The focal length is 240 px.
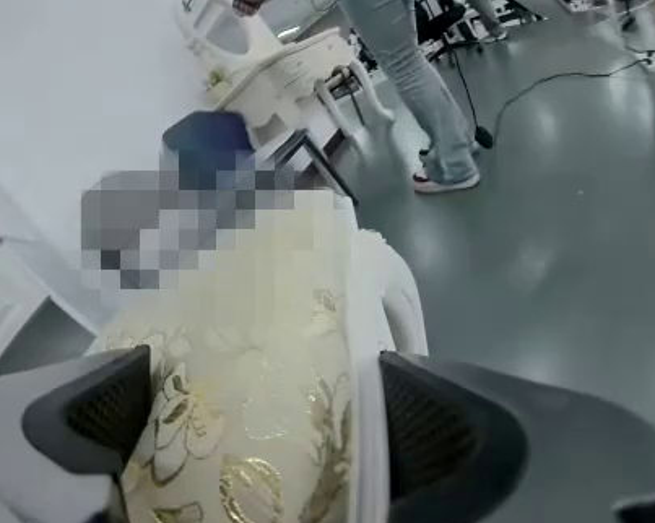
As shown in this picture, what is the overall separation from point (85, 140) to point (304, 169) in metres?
1.406

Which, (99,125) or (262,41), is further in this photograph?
(262,41)

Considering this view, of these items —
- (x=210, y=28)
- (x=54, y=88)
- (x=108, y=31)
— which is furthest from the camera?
(x=210, y=28)

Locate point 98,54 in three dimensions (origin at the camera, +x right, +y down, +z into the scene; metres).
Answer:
(-1.042, -1.026, 0.599)

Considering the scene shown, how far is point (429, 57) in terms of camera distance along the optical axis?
8.045 ft

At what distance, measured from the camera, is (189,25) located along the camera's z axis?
0.911m

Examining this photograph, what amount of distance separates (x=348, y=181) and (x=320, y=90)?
0.918 metres

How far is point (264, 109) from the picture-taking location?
1.034 m

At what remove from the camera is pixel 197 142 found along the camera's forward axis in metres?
0.982

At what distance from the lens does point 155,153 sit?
2.961 feet

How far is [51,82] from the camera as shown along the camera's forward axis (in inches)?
18.02

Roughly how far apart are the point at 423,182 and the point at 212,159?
964 mm

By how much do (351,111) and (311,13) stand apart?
21.038 ft

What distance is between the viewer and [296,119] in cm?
103.5

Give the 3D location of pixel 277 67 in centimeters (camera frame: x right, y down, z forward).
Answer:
(-18.5, -90.0, 92.6)

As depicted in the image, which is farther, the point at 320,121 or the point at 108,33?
the point at 320,121

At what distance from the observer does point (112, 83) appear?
69.3 cm

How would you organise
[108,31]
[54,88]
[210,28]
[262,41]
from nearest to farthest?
[54,88] < [108,31] < [210,28] < [262,41]

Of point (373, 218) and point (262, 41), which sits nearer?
point (373, 218)

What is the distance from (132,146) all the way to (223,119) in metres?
0.494

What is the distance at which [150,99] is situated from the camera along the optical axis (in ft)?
2.803

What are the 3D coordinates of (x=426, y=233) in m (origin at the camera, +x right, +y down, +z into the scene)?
(0.350, -0.095, 0.873)

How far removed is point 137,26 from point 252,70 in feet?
2.702
